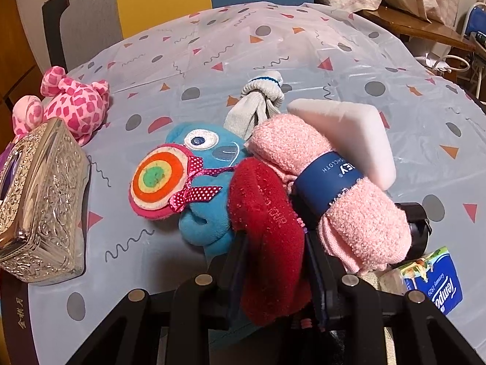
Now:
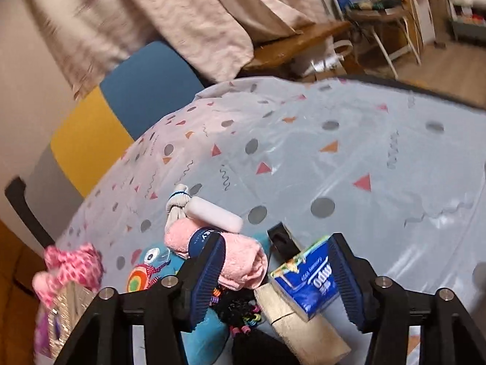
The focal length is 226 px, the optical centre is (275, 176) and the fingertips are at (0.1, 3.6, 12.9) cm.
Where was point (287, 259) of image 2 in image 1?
[416, 257]
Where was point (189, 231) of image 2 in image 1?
[315, 145]
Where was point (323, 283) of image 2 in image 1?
[440, 307]
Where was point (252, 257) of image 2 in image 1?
[407, 244]
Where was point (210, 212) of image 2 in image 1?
[375, 139]
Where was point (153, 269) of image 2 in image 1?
[201, 166]
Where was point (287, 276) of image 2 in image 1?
[417, 281]
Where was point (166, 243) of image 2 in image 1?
[260, 140]
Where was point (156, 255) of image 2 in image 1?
[211, 144]
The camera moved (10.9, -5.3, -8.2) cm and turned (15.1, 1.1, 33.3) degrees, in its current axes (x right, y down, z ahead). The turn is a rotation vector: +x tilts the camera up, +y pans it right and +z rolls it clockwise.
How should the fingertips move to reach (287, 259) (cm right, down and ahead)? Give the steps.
In image 1: (416, 257)
Lens distortion: too large to triangulate
Depth ≈ 20.4 cm
Right of the camera ≈ 1.1 cm
Down from the camera ≈ 7.9 cm
Offset = (right, down, depth) − fingertips = (1.1, 7.9, 20.4) − (0.1, 3.6, 12.9) = (1.0, 4.3, 7.5) cm
Would closing now pinch that exact spot? no
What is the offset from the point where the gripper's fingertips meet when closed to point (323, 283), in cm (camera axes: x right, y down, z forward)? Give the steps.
In image 1: (440, 307)
Lens distortion: too large to triangulate
Depth ≈ 17.2 cm
Right of the camera ≈ 4.0 cm
Down from the camera ≈ 9.0 cm
Offset = (right, down, depth) − fingertips = (4.0, 9.0, 17.2) − (0.1, 3.6, 12.9) = (3.9, 5.4, 4.3) cm
Would closing now pinch that exact spot? no
